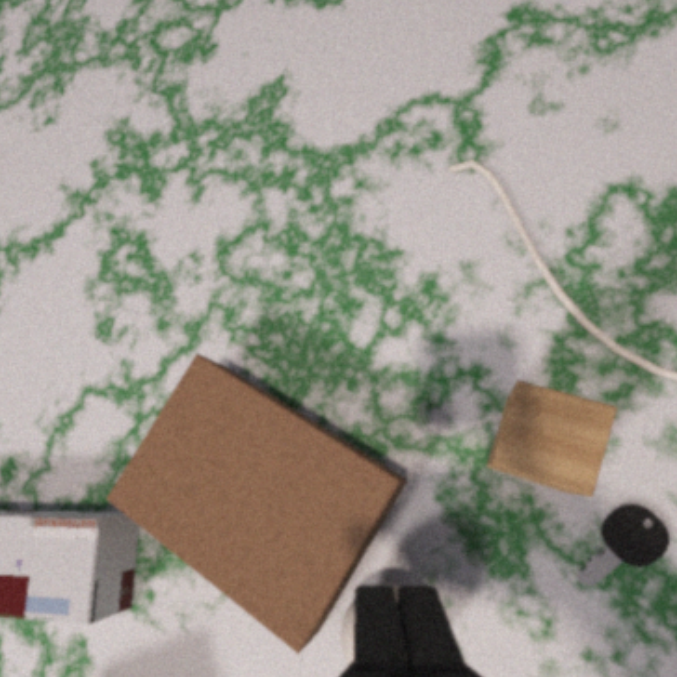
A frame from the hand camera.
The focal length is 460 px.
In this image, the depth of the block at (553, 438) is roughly 16.0 cm.
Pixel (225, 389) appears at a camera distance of 21.7 cm.
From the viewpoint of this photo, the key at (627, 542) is 17.7 cm away.
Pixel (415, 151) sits 26.3 cm from the camera.
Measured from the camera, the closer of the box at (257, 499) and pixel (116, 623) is the box at (257, 499).
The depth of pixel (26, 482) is 26.6 cm.
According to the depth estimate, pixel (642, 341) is 20.2 cm from the camera.
